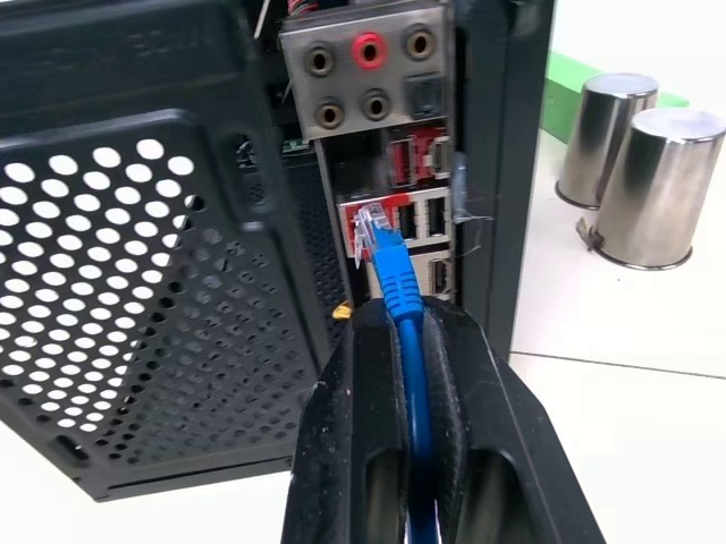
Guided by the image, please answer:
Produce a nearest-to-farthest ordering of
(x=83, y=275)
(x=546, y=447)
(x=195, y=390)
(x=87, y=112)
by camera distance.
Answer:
(x=546, y=447), (x=87, y=112), (x=83, y=275), (x=195, y=390)

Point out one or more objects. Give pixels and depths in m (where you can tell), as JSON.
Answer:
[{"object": "red-edged port", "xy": [352, 217], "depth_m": 0.130}, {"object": "blue ethernet cable", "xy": [397, 283]}]

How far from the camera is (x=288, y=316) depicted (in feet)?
0.491

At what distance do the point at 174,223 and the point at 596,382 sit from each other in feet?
0.668

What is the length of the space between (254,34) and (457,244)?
0.082 m

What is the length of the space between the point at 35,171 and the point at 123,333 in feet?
0.186

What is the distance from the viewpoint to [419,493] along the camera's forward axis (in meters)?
0.066

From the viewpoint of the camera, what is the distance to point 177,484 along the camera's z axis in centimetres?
20.3

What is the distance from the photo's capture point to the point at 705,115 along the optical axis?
25.0 cm

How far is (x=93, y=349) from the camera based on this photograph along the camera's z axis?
0.145 meters

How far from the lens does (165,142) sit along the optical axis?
108 millimetres

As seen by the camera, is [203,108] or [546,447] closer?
[546,447]

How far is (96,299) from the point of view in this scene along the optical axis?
13.4 cm

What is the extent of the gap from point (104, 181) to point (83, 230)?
0.017 m

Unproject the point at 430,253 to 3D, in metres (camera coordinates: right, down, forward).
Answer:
(0.023, -0.006, 0.142)

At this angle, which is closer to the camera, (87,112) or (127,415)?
(87,112)

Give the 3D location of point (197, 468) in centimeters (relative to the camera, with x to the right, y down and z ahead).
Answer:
(-7.1, 8.7, 19.7)

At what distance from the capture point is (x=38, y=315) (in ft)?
0.439
